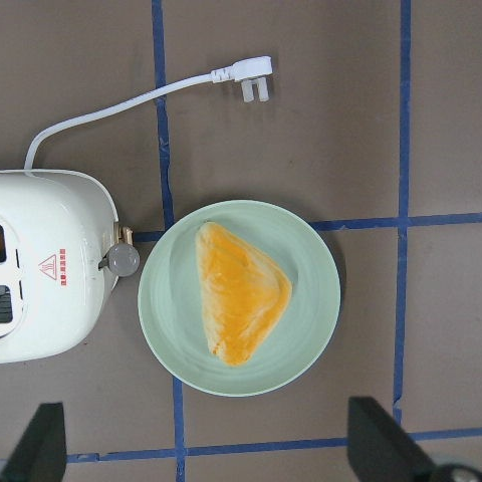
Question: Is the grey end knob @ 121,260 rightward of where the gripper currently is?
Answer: No.

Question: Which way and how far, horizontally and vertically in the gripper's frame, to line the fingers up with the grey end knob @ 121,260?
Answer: 4.7 centimetres to the left and 2.8 centimetres up.

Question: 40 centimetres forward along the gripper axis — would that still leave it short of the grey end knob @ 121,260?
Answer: No.

